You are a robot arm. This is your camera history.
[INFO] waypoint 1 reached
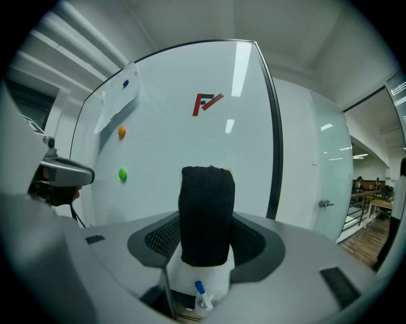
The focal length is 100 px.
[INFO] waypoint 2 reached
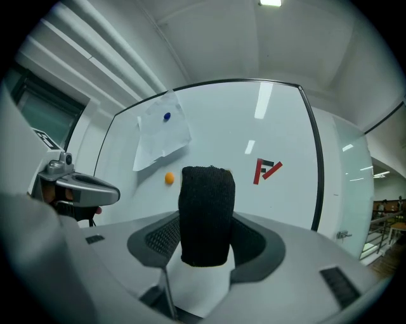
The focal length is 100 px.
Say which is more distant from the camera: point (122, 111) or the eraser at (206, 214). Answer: point (122, 111)
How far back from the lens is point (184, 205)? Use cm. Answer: 9.2
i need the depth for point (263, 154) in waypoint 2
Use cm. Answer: 19.3
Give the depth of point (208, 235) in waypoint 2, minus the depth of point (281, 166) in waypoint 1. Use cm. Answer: -6.5
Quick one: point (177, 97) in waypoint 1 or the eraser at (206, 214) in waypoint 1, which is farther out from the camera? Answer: point (177, 97) in waypoint 1
